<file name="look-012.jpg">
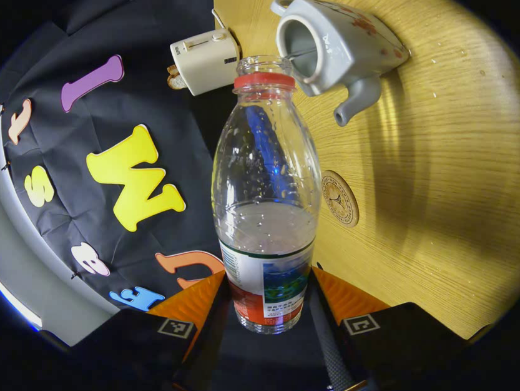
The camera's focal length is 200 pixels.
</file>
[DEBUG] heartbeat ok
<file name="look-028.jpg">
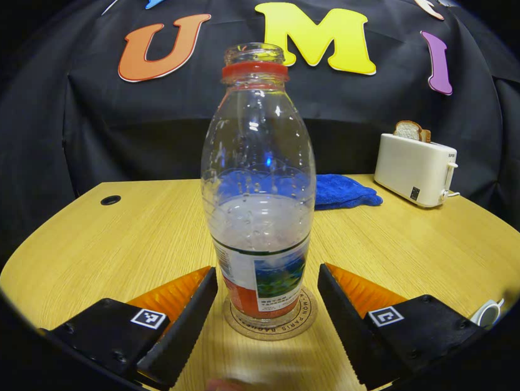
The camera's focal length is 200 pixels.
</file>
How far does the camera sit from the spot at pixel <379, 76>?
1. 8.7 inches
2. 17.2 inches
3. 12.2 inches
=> 2
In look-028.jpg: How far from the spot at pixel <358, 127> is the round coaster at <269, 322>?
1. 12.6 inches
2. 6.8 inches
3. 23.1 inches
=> 3
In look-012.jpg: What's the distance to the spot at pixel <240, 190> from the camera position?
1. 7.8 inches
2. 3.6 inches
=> 2
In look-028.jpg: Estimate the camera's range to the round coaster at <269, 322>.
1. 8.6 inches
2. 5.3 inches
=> 2
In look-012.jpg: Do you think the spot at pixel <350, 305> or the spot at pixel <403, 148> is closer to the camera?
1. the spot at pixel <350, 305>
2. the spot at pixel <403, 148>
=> 1
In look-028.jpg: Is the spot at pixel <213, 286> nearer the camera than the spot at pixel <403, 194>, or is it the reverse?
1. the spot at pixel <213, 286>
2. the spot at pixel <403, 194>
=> 1
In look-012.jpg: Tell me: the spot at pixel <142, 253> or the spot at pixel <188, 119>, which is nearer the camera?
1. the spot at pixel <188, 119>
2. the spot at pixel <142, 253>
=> 1
